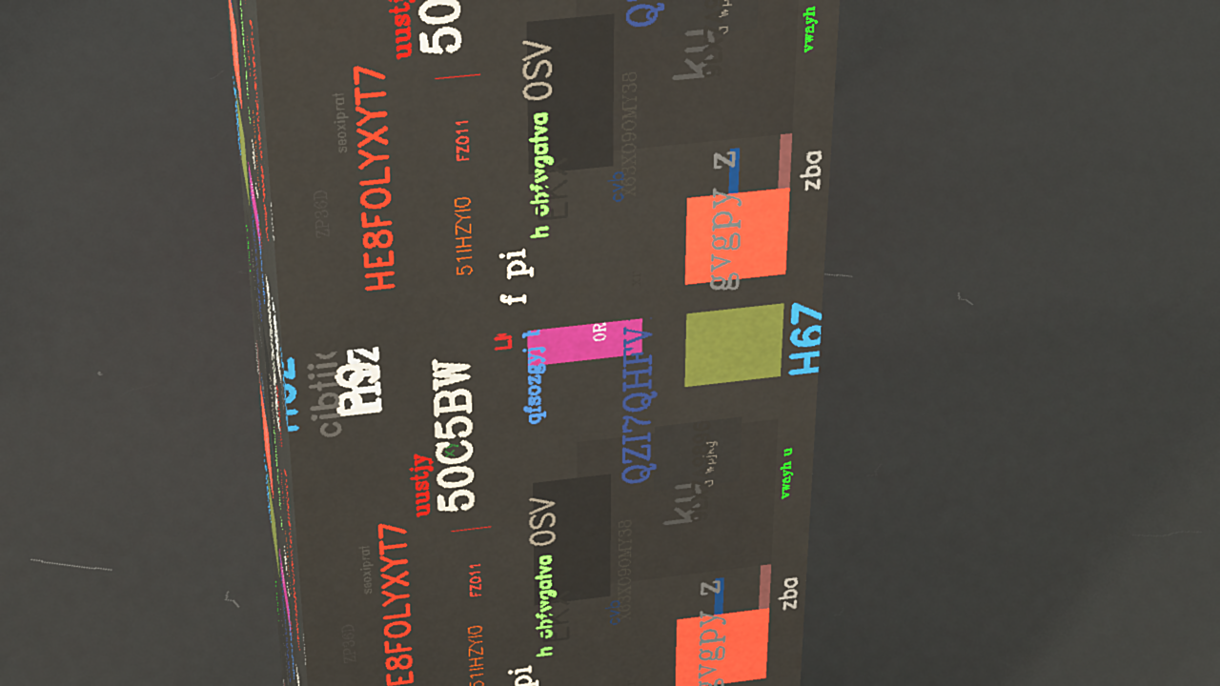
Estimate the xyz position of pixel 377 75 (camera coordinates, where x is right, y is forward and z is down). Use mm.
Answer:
(-27, 338, -32)

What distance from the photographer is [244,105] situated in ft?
1.28

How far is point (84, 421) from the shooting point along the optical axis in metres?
0.56

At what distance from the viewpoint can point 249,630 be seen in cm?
50.5

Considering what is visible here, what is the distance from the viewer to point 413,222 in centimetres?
35.1

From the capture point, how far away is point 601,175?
352mm

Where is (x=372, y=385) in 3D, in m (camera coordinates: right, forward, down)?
(-0.030, 0.364, 0.005)

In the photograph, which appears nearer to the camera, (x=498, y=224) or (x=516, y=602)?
(x=498, y=224)

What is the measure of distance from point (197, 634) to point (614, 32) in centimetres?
20.0

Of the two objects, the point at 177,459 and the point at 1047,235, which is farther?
the point at 1047,235

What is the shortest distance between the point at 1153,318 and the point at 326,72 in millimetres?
289

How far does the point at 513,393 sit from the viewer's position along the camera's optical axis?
36.9cm

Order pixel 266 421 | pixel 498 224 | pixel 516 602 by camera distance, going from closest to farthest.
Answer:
pixel 498 224 → pixel 516 602 → pixel 266 421

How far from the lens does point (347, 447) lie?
36.8 centimetres

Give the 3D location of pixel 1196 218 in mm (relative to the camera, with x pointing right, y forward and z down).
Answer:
(126, 616, -27)

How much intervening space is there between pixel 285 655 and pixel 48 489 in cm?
9.7

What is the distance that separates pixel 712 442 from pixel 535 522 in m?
0.03

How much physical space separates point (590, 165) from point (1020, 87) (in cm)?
32.7

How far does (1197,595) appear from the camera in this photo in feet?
1.69

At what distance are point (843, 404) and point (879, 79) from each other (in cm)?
12.7

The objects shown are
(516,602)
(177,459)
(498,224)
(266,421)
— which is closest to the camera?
(498,224)

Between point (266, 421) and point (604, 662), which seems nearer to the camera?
point (604, 662)

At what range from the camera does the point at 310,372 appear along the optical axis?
0.36 meters
